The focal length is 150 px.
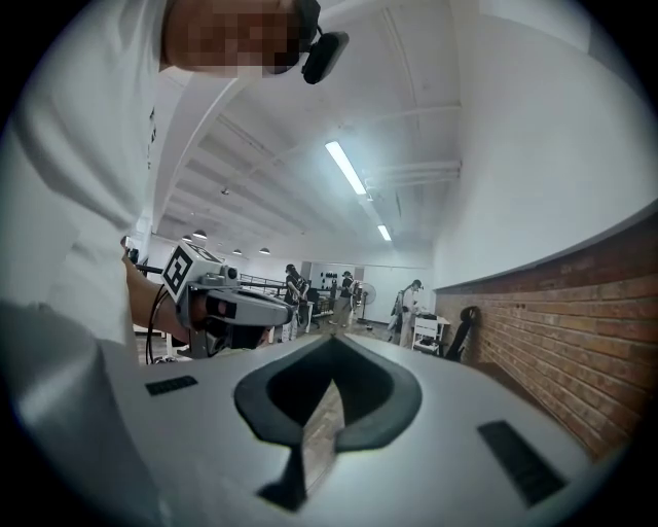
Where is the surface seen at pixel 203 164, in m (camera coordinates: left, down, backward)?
(2.990, -2.217, -2.637)

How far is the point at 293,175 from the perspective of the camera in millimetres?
3097

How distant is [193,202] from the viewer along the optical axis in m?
3.977

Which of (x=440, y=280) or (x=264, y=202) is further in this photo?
(x=264, y=202)

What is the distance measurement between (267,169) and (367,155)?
2.117 metres

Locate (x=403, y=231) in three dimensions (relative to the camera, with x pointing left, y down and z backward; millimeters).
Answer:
(-2224, -898, -4554)

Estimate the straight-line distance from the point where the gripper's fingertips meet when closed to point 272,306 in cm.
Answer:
9.8

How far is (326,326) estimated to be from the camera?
4.381 m

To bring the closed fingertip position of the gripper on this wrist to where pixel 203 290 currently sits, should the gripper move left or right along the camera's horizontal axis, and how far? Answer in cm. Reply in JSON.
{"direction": "left", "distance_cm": 16.0}

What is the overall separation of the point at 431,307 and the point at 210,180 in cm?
733.8

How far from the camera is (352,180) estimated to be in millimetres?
2382

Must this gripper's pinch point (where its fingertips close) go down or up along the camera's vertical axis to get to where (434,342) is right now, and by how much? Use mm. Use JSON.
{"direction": "down", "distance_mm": 1096}

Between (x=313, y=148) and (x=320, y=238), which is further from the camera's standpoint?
(x=320, y=238)

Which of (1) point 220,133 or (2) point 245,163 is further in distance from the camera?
(2) point 245,163

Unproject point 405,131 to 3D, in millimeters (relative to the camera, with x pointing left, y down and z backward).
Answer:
(-966, -1694, -1586)

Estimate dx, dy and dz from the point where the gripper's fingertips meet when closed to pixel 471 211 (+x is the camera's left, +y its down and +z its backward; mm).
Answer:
(-1509, -575, -1198)

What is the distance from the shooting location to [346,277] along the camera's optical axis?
200.76 inches

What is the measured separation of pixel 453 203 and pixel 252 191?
15.178ft

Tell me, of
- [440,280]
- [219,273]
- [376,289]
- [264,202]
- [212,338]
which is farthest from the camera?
[376,289]

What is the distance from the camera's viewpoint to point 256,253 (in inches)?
239.95

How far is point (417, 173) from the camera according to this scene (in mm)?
1773

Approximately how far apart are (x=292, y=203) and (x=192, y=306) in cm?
451.0

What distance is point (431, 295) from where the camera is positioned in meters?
4.294

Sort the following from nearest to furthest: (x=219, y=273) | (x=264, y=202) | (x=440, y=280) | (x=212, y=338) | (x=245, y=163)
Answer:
(x=212, y=338) < (x=219, y=273) < (x=245, y=163) < (x=440, y=280) < (x=264, y=202)

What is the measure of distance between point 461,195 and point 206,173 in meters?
5.223

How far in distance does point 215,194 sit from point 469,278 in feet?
20.092

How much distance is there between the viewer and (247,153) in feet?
8.043
